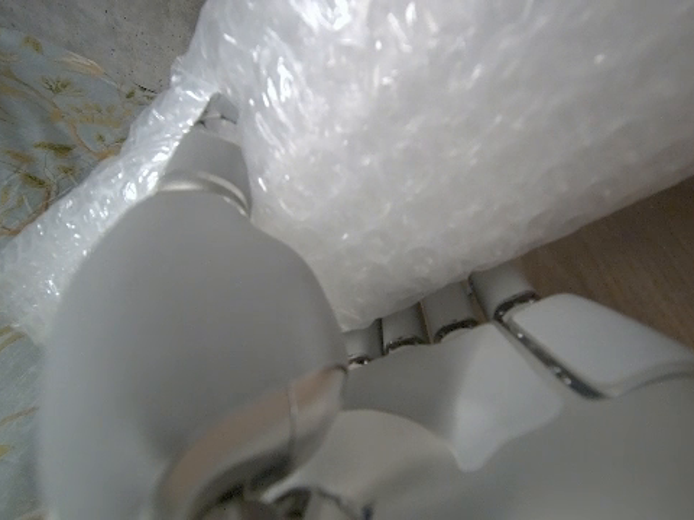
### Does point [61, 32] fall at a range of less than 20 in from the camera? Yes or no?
no

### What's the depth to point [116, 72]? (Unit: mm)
758 mm

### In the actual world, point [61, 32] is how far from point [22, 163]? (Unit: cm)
56.3 cm

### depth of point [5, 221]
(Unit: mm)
429 mm

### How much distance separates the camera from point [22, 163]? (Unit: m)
0.497 m

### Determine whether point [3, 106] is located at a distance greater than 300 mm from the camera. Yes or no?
yes

